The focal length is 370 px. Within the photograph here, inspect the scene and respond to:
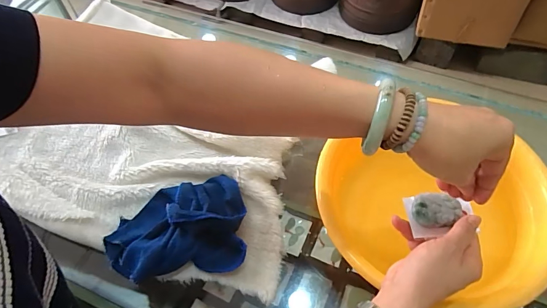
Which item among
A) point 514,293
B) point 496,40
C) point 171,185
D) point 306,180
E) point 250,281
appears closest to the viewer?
point 514,293

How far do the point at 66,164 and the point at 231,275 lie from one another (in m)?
0.331

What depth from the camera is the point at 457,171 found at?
29.6 centimetres

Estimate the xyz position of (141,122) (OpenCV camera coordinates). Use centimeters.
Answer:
(-12.0, -2.9, 33.3)

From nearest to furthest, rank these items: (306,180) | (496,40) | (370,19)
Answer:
(306,180) < (496,40) < (370,19)

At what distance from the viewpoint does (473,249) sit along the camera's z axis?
37.3 centimetres

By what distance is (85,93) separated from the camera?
10.83 inches

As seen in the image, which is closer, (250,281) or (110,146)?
(250,281)

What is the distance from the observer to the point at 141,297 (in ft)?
1.900

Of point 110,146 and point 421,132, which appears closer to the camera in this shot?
point 421,132

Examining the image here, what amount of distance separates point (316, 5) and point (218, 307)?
1.715 m

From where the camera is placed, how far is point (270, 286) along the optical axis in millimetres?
473

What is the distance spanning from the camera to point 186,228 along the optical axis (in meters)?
0.498

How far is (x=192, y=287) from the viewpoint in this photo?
581mm

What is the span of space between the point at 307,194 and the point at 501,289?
0.375 metres

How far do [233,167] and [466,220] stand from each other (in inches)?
12.15

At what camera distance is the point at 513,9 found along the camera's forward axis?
1.506 meters

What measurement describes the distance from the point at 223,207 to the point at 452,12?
1.541m

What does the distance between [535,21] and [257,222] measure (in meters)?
1.694

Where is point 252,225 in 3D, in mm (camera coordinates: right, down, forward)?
(-31, 102, 527)

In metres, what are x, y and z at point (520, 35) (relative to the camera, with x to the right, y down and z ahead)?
(1.117, -0.535, 1.654)

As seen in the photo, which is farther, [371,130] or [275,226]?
[275,226]

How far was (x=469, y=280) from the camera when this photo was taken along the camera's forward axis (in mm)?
355
